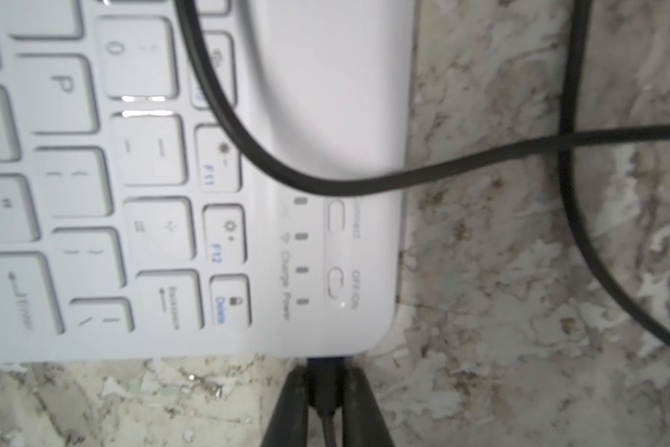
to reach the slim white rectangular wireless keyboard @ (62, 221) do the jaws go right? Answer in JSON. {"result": false}
